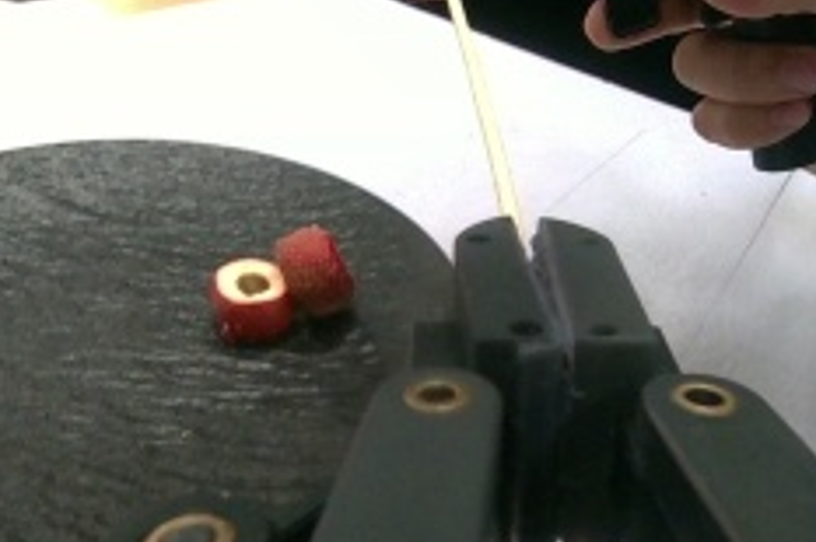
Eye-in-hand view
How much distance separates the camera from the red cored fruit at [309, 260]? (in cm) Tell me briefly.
Its depth is about 24.7 cm.
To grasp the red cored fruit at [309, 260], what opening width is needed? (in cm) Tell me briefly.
I'd say 1.8 cm.
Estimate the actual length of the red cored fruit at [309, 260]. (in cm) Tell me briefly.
It comes to about 2.9 cm.
